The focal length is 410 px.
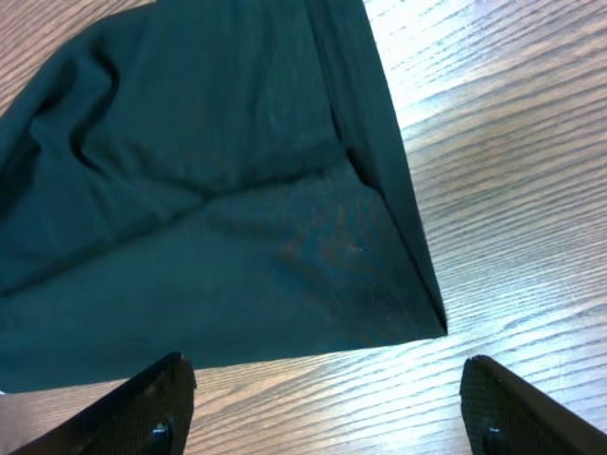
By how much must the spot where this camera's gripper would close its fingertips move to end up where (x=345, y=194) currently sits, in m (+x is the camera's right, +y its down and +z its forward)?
(0.024, -0.057, 0.183)

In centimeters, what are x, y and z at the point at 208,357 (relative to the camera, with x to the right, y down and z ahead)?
(-8.3, 11.3, 36.3)

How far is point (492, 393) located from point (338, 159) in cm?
21.1

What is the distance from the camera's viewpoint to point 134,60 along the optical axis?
291 millimetres

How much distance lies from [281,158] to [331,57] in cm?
7.4

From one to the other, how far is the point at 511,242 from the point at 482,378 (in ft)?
0.667

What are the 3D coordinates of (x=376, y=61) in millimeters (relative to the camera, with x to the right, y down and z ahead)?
(45, -101, 247)

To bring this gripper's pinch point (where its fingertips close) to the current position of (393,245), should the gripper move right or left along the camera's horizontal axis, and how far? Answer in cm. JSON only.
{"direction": "right", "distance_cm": 5.8}

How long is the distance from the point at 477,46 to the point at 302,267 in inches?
7.27

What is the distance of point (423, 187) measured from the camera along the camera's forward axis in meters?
0.264

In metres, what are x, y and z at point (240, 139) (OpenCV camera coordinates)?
(-0.043, -0.061, 0.288)

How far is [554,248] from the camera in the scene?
0.825ft

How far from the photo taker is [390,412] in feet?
1.078

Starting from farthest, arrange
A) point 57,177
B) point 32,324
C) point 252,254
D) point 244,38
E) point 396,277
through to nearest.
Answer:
point 32,324
point 57,177
point 252,254
point 396,277
point 244,38

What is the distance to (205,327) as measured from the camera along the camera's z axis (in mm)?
352

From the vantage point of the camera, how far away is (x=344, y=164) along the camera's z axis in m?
0.272

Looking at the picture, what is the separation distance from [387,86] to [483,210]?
100 mm

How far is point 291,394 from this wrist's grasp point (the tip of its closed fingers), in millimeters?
279

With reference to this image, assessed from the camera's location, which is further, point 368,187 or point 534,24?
point 368,187

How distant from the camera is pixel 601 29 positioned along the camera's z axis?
0.209m

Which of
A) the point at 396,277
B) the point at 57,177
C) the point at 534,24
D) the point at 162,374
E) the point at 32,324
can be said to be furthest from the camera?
the point at 32,324

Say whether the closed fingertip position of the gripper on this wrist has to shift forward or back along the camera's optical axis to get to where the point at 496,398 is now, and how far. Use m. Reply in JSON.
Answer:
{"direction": "back", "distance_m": 0.020}

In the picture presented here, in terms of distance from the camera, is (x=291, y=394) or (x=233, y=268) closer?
(x=233, y=268)

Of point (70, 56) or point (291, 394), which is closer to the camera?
point (70, 56)

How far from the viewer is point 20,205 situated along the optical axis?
36.5 cm

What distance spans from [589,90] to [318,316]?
0.756 ft

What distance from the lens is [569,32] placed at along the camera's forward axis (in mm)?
213
